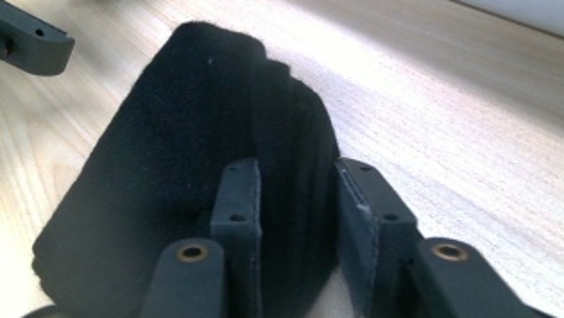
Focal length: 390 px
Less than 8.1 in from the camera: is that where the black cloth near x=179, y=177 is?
Yes
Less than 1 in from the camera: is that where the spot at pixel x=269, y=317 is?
No
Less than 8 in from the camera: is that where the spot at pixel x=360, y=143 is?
Yes
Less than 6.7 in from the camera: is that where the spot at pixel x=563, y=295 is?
Yes
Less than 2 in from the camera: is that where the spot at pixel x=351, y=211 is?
No
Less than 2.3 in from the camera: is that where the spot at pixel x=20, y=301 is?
No
